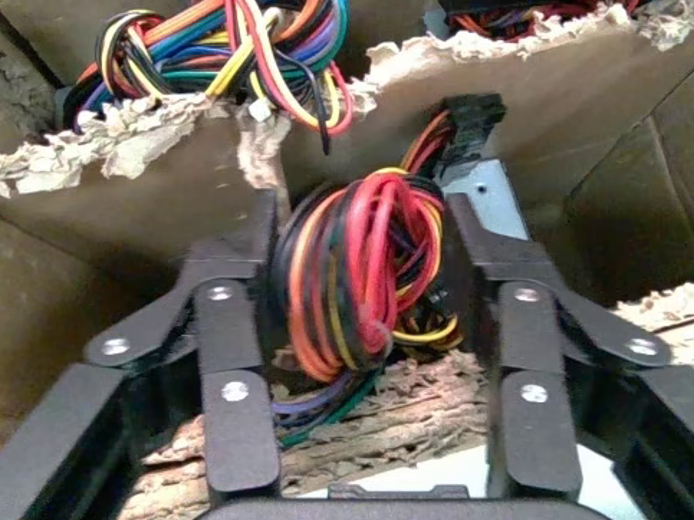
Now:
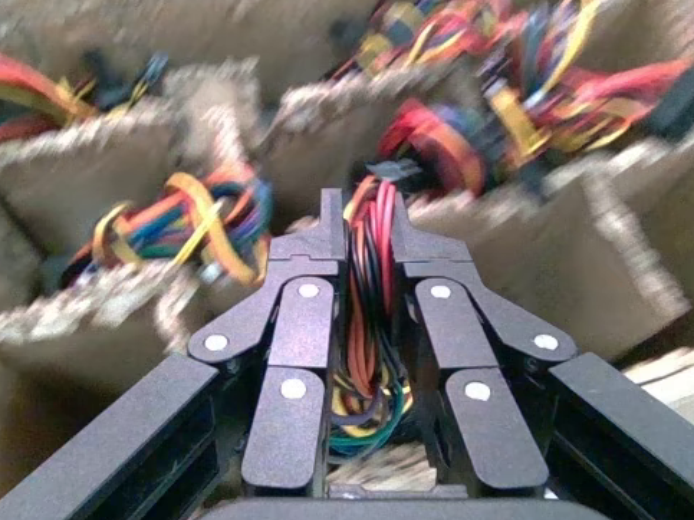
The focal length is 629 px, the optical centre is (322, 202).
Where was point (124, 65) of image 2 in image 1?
out of view
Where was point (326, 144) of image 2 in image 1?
out of view
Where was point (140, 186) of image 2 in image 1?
out of view
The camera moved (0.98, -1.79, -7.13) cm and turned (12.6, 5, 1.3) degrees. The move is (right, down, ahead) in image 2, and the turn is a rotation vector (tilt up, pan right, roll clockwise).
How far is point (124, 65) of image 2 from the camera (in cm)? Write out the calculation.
Match in image 1: out of view, so can't triangulate
Depth by eye ~ 32.4 cm
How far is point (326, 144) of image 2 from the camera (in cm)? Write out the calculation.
Match in image 1: out of view, so can't triangulate
Depth by eye ~ 31.9 cm
